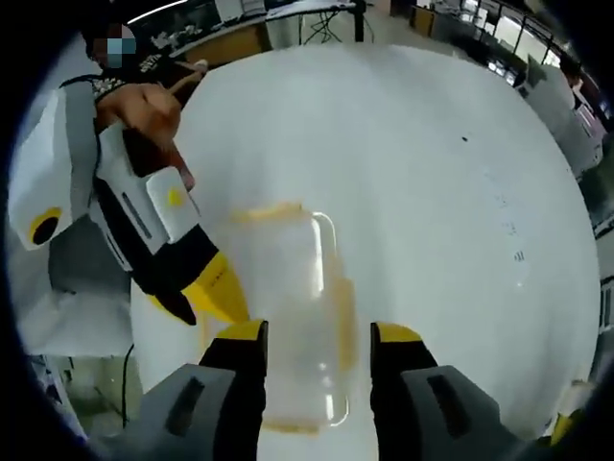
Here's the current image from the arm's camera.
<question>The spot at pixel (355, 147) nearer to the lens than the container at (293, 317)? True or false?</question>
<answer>False</answer>
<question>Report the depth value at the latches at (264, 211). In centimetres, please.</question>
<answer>23.8 centimetres</answer>
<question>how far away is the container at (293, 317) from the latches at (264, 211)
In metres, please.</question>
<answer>0.126 metres</answer>
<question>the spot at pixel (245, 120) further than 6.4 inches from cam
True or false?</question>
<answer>True</answer>
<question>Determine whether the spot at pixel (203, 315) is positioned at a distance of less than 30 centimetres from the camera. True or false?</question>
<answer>True</answer>
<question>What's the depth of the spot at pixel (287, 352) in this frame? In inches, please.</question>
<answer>7.2 inches</answer>
